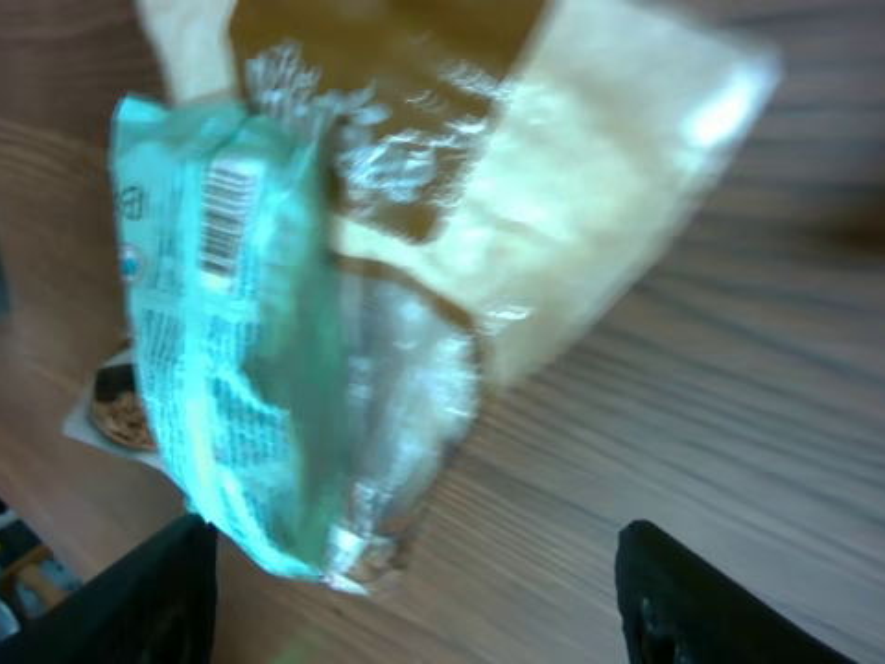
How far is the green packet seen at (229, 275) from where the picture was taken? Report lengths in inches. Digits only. 5.4
